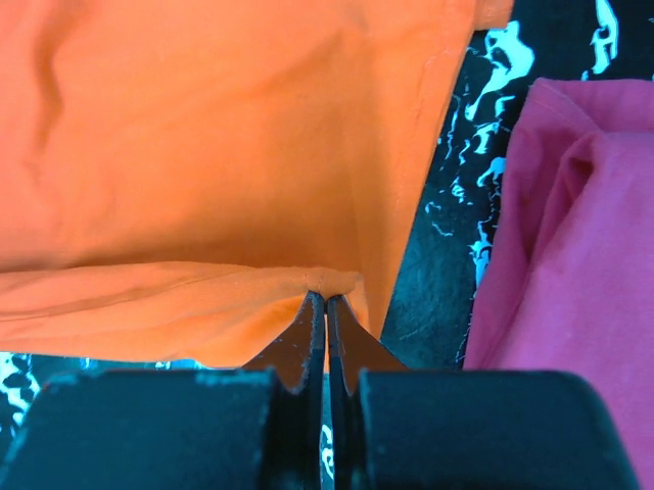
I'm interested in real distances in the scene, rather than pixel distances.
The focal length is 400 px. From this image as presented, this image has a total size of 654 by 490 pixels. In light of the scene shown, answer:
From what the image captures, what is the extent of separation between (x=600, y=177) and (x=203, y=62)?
198 millimetres

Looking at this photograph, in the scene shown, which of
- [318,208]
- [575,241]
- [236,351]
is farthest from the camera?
[318,208]

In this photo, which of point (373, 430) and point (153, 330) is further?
point (153, 330)

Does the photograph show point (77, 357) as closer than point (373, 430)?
No

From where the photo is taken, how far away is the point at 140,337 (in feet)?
0.709

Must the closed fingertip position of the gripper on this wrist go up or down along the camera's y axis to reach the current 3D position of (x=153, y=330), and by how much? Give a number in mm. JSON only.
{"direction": "down", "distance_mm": 24}

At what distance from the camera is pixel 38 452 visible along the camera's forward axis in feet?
0.100

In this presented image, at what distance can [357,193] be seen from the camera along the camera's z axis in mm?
230

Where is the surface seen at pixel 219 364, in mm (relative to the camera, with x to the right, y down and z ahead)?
(-61, 63, 216)

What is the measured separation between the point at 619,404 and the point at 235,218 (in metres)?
0.216

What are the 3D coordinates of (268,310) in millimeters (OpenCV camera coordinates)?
(-30, 30, 193)

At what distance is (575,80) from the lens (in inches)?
8.57

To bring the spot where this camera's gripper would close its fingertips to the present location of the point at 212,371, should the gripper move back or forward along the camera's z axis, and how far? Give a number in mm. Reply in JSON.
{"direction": "back", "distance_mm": 114}

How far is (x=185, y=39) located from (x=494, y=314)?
22.6 centimetres

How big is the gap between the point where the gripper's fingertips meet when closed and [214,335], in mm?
86

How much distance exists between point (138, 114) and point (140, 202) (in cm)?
5.0

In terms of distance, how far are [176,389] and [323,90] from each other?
21.3 centimetres

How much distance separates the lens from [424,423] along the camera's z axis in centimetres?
3.2

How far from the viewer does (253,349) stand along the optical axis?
0.208 m

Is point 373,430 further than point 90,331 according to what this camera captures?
No

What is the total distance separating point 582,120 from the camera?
0.629ft

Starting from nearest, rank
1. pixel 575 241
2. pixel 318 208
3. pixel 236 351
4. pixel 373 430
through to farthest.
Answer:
pixel 373 430 → pixel 575 241 → pixel 236 351 → pixel 318 208

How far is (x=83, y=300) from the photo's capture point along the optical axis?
21.9 cm

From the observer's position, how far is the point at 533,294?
17.2 centimetres

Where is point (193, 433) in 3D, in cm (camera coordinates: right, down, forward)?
(-1.1, 1.4, 3.1)

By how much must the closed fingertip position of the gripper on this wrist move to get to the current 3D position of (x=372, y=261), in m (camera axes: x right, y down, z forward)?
(0.026, -0.012, 0.084)
